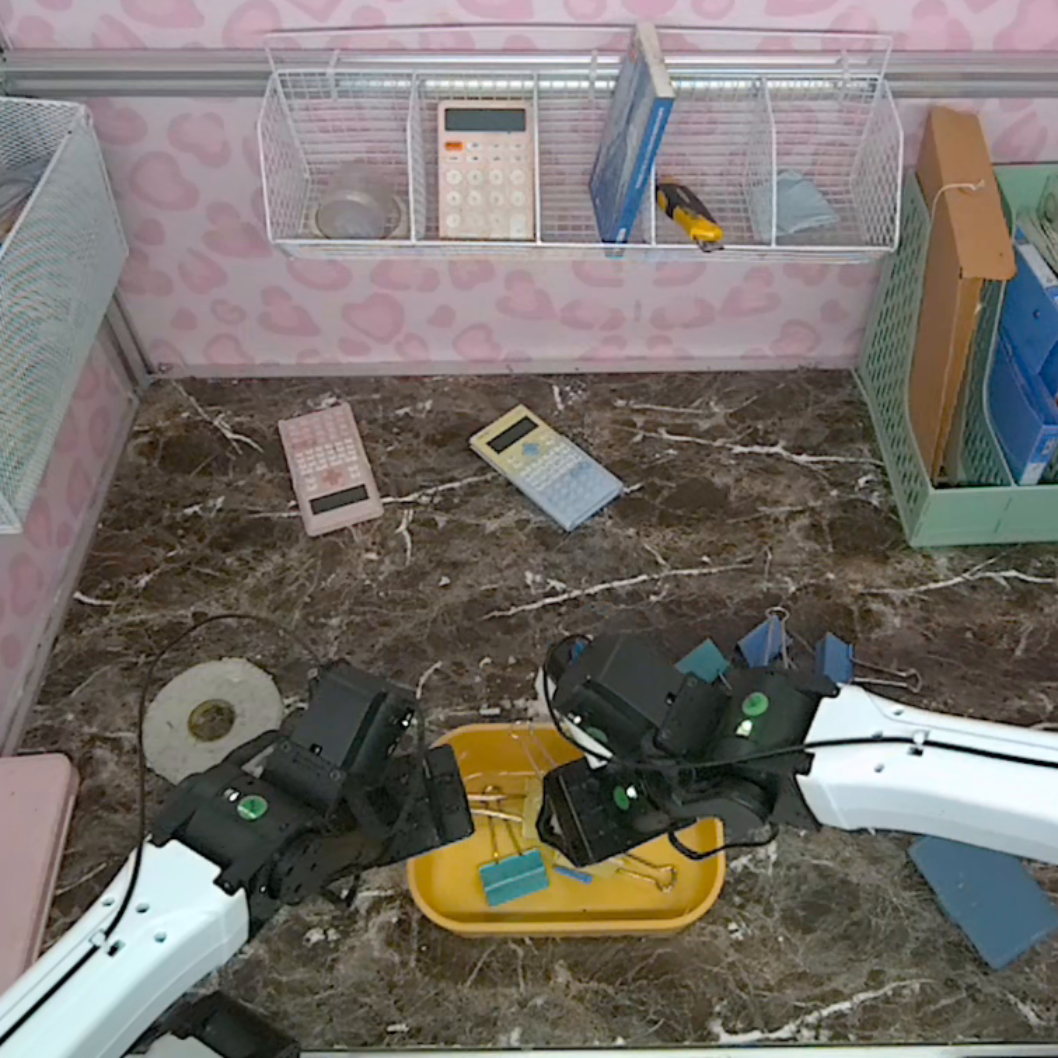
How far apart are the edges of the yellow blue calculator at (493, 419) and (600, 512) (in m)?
0.168
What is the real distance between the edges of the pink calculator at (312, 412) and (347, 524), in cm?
14.7
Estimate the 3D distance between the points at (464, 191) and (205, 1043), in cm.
69.3
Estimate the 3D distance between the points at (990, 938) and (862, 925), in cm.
9.6
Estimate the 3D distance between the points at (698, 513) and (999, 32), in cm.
54.0
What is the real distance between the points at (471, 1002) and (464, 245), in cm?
62.9
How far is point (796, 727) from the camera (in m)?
0.567
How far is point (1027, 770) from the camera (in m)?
0.493
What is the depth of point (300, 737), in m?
0.630
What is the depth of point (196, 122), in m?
1.029
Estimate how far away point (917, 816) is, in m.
0.530
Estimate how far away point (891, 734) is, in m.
0.541
